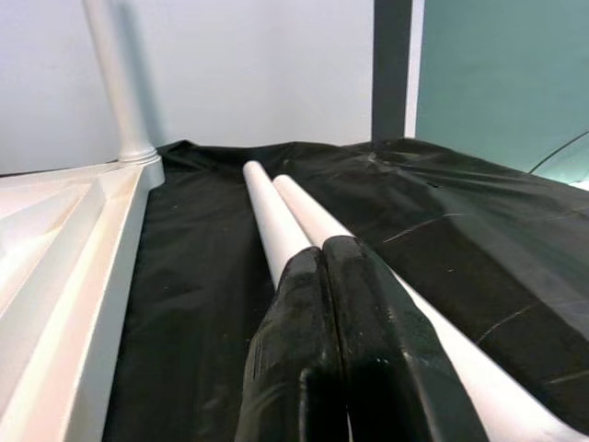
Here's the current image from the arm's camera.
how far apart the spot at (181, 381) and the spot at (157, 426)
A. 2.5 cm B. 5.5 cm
A.
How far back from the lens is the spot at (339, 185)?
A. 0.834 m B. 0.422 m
B.
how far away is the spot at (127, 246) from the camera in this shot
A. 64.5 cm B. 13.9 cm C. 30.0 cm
C.
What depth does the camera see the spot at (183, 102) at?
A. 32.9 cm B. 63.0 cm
B.
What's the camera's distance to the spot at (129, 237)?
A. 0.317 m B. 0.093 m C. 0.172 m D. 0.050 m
A.
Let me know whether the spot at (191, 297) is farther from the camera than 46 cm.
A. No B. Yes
A.
